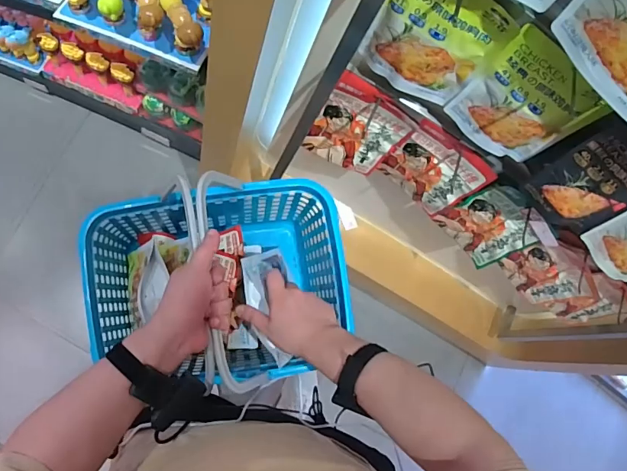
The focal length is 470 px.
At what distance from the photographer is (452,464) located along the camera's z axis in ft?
1.317

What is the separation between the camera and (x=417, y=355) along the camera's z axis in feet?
5.495

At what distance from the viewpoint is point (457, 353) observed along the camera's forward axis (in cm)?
168.6

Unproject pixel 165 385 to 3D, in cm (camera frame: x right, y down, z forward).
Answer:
(-15.0, 15.7, 45.4)

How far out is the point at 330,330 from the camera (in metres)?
0.557

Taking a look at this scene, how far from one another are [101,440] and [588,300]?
1117 mm

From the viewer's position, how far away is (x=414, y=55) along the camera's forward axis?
0.630m

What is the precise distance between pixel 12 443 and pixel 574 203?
837 mm

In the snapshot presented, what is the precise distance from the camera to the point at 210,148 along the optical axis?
101.8cm

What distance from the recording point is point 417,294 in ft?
5.033

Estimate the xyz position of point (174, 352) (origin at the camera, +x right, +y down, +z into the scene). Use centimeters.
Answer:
(-13.9, 11.9, 45.3)

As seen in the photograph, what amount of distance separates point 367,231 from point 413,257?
0.597 ft

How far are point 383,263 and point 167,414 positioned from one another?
1.102 metres

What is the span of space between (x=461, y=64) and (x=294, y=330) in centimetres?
43.7

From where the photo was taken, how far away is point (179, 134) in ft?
4.596

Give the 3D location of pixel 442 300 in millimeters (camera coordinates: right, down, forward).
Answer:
(450, 213, 1570)

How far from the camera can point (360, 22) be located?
0.534 metres

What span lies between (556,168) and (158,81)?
1.048 metres
